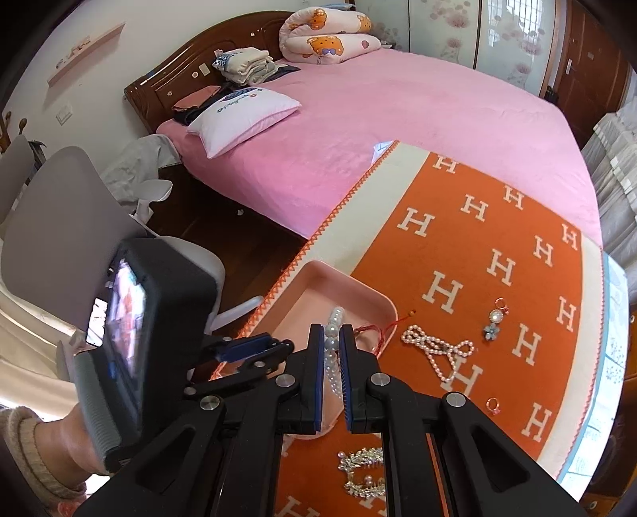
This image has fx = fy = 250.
i need the depth for the spot at x=479, y=343 Answer: Approx. 10.7 inches
i need the depth for the spot at x=140, y=179 Answer: Approx. 33.2 inches
i need the depth for the spot at x=169, y=224 Answer: Approx. 44.8 inches
i need the depth for the spot at x=440, y=412 Answer: Approx. 2.4 inches
i need the depth for the spot at x=238, y=257 Answer: Approx. 48.7 inches
i need the depth for the spot at x=432, y=418 Answer: Approx. 2.4 inches
What's the range from the camera to the spot at x=328, y=299? Answer: Approx. 13.0 inches
Work out how far the spot at x=479, y=343 is from the spot at x=440, y=412. Answer: Approx. 10.6 inches
